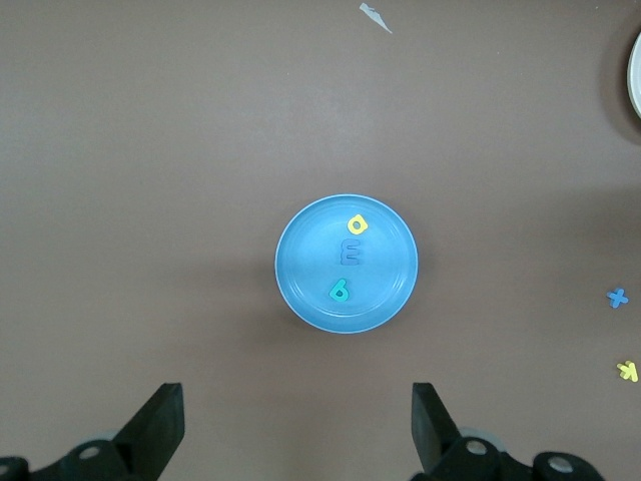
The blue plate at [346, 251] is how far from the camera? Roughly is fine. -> Roughly 22 in.
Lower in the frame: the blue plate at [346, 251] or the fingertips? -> The fingertips.
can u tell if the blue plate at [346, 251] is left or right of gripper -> Right.
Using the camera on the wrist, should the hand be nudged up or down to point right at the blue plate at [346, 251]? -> Up.
